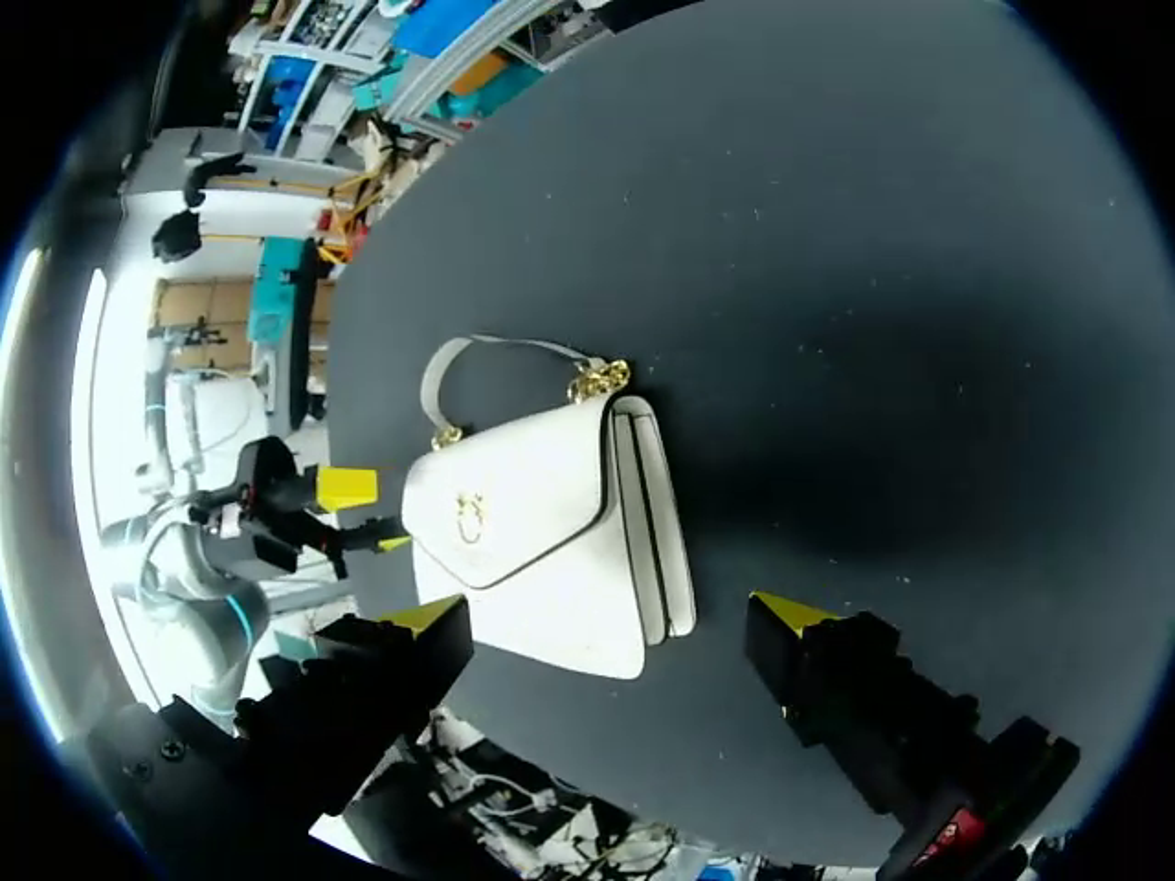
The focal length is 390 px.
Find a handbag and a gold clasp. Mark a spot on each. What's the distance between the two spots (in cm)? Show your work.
Handbag: pixel (540, 514), depth ≈ 17.7 cm
Gold clasp: pixel (597, 380), depth ≈ 20.3 cm
Offset across the image ≈ 7.2 cm
Depth offset = 20.3 − 17.7 = 2.6 cm
Straight-line distance = √(offset across the image² + depth offset²) = √(7.2² + 2.6²) = 7.7 cm
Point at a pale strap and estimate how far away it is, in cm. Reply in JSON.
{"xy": [430, 384], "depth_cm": 31.7}
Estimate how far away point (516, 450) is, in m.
0.189
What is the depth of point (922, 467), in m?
0.127
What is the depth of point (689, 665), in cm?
20.1
